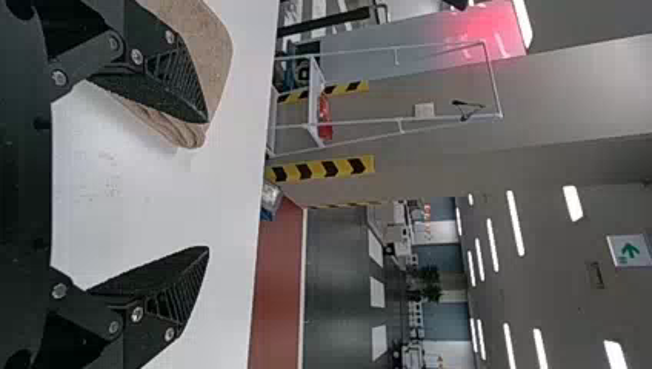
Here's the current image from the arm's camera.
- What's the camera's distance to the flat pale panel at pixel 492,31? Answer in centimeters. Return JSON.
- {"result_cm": 237.9}
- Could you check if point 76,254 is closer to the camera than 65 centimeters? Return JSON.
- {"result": true}
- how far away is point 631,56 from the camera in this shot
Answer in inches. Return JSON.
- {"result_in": 77.8}
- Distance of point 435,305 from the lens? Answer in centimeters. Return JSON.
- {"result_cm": 1285.7}
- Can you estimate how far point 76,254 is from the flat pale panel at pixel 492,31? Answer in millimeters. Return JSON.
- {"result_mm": 2762}
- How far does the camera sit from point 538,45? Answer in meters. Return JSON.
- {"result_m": 4.182}
